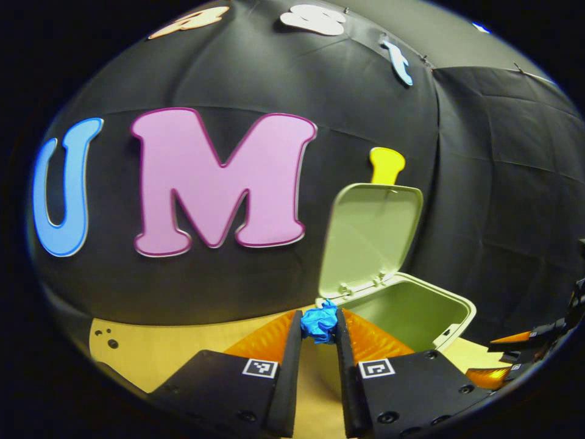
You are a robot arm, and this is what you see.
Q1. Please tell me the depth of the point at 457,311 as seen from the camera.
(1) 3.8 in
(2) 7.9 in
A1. 2

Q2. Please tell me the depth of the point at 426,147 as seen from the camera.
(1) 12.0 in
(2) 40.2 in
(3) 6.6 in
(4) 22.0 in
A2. 4

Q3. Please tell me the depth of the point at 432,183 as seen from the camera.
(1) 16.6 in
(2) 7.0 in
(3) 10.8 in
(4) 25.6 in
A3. 4

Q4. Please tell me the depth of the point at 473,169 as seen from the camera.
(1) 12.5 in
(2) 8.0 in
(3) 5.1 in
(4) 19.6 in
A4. 4

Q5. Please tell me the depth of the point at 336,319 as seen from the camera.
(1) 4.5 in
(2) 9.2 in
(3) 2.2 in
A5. 1

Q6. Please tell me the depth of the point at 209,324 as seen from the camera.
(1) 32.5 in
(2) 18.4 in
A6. 2

